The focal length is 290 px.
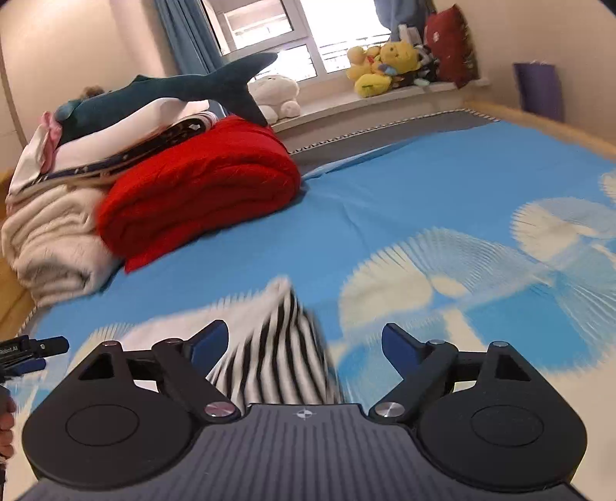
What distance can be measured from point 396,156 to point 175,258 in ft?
2.210

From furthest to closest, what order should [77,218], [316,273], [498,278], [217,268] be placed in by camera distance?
[77,218]
[217,268]
[316,273]
[498,278]

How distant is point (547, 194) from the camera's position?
40.4 cm

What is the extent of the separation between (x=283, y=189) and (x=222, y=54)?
1512mm

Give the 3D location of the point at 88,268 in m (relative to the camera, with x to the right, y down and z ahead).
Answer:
(-0.645, 0.030, 0.676)

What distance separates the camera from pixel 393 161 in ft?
2.444

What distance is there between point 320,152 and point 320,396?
2.999 ft

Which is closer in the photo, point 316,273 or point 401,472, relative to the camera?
point 401,472

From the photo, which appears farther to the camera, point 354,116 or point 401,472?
point 354,116

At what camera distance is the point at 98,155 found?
0.664 meters

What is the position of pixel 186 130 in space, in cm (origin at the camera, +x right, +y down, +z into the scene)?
(-33.1, -35.6, 69.6)

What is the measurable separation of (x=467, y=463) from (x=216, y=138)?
76.3 cm

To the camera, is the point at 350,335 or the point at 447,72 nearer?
the point at 350,335

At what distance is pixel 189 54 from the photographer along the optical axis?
50.55 inches

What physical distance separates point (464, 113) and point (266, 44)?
4.568ft

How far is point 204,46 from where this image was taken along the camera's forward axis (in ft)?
4.322

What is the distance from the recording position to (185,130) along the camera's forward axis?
2.284 ft

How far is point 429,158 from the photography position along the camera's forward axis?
0.692m

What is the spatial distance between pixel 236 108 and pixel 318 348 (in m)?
0.741

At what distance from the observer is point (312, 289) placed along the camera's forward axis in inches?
17.32

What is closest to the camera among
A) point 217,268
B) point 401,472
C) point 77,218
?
point 401,472

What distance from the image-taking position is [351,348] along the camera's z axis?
0.327 meters

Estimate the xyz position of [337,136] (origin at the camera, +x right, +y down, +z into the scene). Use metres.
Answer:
(0.125, -0.497, 1.098)
